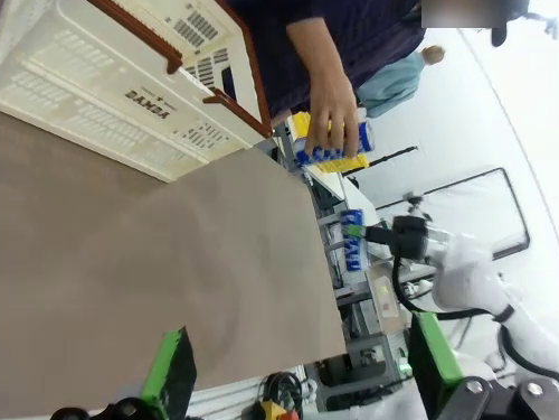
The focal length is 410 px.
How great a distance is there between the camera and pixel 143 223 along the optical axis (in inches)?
23.56

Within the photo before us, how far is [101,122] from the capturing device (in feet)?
1.579

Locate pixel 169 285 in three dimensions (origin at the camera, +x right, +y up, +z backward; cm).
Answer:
(-17.1, -11.6, -60.6)

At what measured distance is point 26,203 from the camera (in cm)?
40.9

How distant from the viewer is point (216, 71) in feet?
2.308

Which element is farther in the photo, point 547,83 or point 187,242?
point 547,83

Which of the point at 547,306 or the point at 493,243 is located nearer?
the point at 547,306

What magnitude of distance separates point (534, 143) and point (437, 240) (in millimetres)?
4145

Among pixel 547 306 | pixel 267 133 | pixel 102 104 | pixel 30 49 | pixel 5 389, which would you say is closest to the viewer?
pixel 5 389

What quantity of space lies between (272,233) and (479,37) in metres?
4.849

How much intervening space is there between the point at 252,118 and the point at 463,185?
4.306 meters

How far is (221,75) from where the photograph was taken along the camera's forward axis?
0.696 m

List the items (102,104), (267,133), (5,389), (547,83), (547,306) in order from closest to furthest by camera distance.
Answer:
(5,389) → (102,104) → (267,133) → (547,306) → (547,83)

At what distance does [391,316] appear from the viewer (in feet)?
9.386

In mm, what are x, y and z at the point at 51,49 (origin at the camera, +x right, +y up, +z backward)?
(-233, 165, -347)

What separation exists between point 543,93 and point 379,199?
2455 mm

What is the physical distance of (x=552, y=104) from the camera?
388.8 cm

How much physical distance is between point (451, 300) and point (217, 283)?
510mm

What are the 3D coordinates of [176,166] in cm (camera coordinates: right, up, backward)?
(-16.8, 7.2, -64.2)

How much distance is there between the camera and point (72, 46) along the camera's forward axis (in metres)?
0.353

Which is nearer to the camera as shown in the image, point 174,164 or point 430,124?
point 174,164

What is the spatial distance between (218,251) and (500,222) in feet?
13.580

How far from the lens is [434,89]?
4648mm
